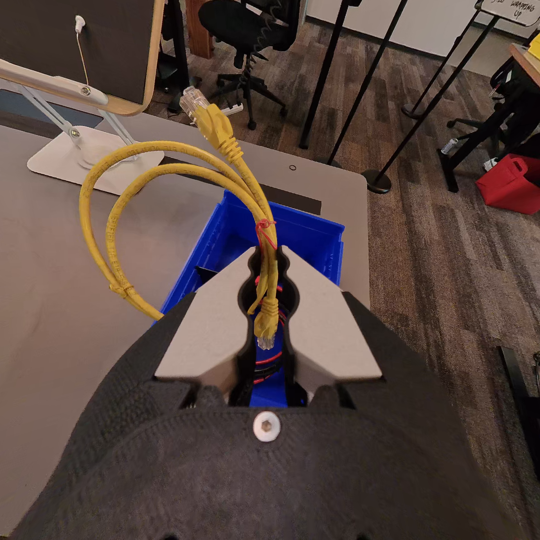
depth excess of point <488, 226> over point <334, 334>: 1.6 m
less depth (point <194, 113> vs point <495, 89>): Point <194, 113>
range point <499, 182> to point <194, 113>: 2.5 m
viewer distance to point <292, 38>: 1.5 m
